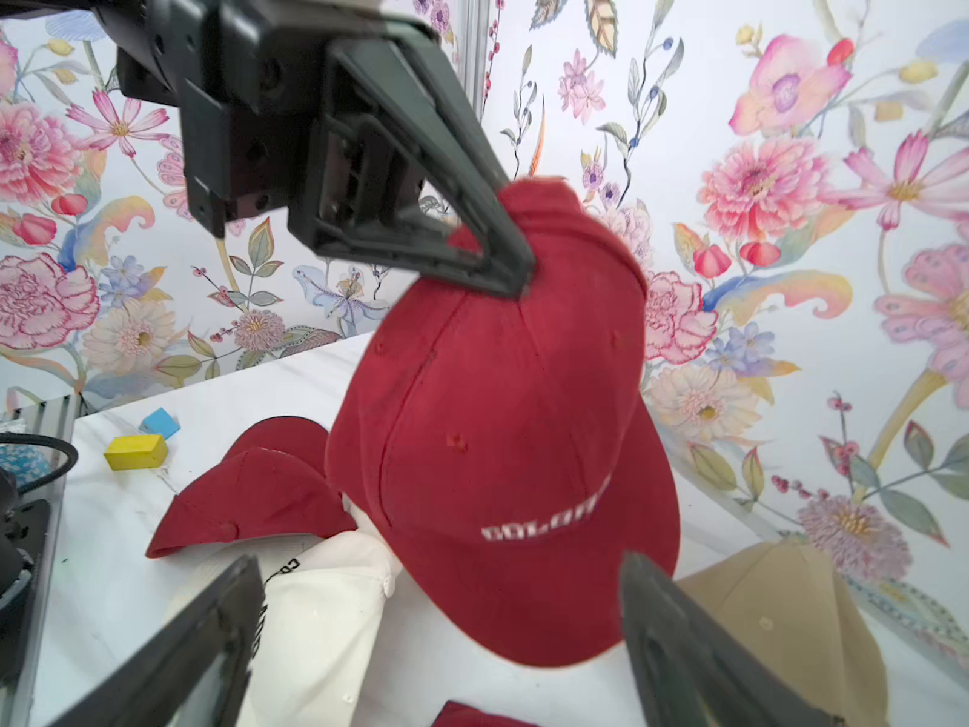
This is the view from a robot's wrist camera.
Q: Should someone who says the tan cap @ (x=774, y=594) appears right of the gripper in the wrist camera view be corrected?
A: no
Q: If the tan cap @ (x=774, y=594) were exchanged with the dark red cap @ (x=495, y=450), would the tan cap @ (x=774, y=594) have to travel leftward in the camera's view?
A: yes
